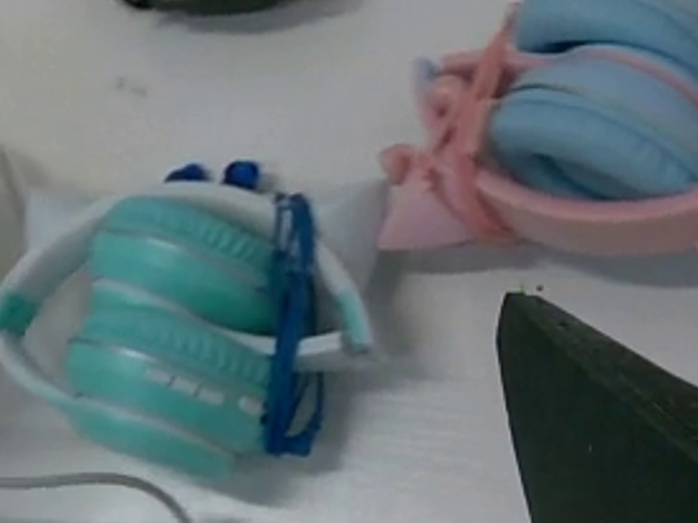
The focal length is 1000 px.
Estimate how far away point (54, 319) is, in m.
0.485
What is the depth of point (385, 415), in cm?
40.6
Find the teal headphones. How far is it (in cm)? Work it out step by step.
Pixel: (173, 360)
Opposite edges: (71, 421), (277, 231)
Size in pixels = √((277 − 71)² + (421 − 231)²) = 280 px
Actual size ≈ 11.1 cm
Distance from the camera = focal length × actual size / size in pixels = 1000 × 11.1 / 280 = 39.6 cm
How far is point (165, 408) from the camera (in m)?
0.366
